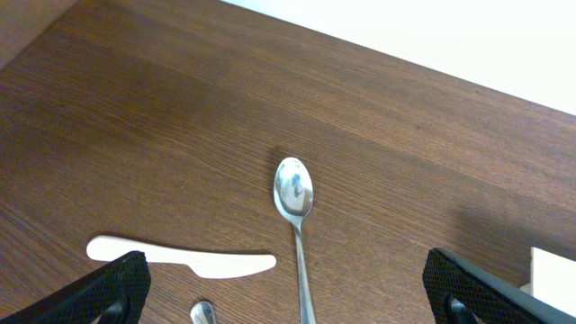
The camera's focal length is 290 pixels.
Input: With the photo rotated by two full turns, is the spoon at (294,193) to the right or left of the white knife at (181,262)?
Output: right
Input: Moving leftward in the image from the spoon at (294,193), is the gripper heading away from or toward the white knife at (181,262)?
Output: toward
Input: If the image were displayed upside down on a monitor, which of the spoon at (294,193) or the white knife at (181,262) would a viewer see further down the screen?
Output: the spoon
